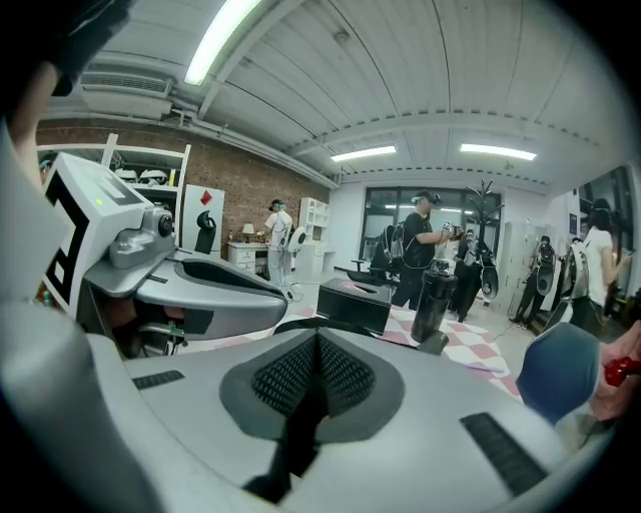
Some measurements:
The 3D distance between the spot at (439, 155) and the hair dryer at (434, 344) comes to 11.7 feet.
Of the hair dryer at (434, 344) and the spot at (289, 149), the one nearer the lens is the hair dryer at (434, 344).
Comparing the spot at (342, 156) and the spot at (213, 266), the more distant object is the spot at (342, 156).
